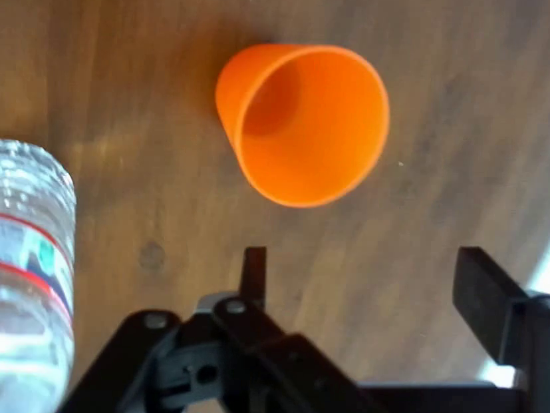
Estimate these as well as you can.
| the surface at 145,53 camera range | 280mm |
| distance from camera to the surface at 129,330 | 110mm |
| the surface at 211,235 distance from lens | 350mm |
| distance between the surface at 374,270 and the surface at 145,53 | 258mm |
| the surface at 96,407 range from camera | 86mm |
